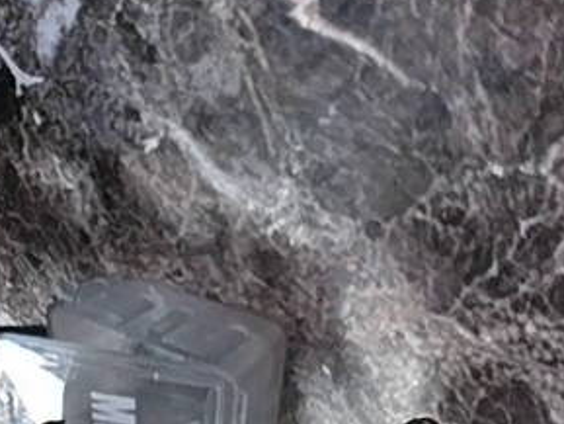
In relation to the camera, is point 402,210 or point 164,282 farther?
point 164,282

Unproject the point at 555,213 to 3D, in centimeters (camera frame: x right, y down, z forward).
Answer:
(4.0, 0.1, 9.3)

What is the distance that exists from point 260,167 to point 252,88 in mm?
13

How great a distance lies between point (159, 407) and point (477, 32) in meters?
0.073

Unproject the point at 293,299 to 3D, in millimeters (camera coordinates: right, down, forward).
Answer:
(2, 15, 115)

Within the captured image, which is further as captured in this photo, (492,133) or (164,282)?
(164,282)

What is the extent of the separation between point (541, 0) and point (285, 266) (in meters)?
0.059

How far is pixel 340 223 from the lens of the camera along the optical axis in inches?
4.23

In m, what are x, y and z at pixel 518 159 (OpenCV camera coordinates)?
(0.035, -0.007, 0.093)

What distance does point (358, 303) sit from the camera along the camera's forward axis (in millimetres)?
110

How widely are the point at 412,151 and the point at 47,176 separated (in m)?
0.074

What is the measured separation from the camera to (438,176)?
99 mm

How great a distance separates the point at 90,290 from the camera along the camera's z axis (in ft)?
0.375

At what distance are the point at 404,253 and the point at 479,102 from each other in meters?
0.026

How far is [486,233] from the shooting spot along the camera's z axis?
9.8 cm

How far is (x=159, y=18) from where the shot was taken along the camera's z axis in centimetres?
11.1

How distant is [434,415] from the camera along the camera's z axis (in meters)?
0.110

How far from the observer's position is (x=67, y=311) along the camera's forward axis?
10.6 cm

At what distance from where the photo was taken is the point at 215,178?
115 mm

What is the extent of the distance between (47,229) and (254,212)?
1.94 inches
